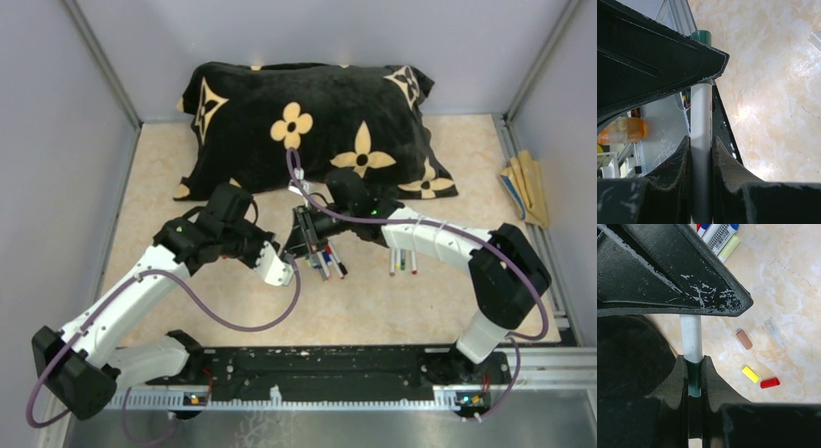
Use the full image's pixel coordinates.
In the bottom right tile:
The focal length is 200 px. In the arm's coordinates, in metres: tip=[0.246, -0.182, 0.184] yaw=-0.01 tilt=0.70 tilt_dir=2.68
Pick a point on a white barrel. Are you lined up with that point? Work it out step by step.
White barrel: pixel (691, 338)
Spot straight below the gripper: (776, 293)
Offset right in the image ≈ 0.007 m, ignoring height (the point only appears left of the landing spot because of the viewpoint)
Offset up in the image ≈ 0.031 m, ignoring height (the point only appears below the landing spot because of the viewpoint)
Image right, in the arm's axes = (cos(yaw), sin(yaw)) = (cos(-0.01), sin(-0.01)) = (1.000, -0.010)
Image up, in the arm's axes = (-sin(yaw), cos(yaw)) = (0.010, 1.000)
Move = offset right · image right + offset up · image up = 0.007 · (1.000, -0.010) + 0.031 · (0.010, 1.000) = (0.007, 0.031) m
New position = tip + move = (0.246, -0.182) + (0.007, 0.031) = (0.253, -0.151) m
Distance to move = √(0.007² + 0.031²) = 0.032 m
Lined up (within 0.02 m)? 0.032 ≥ 0.02, so no
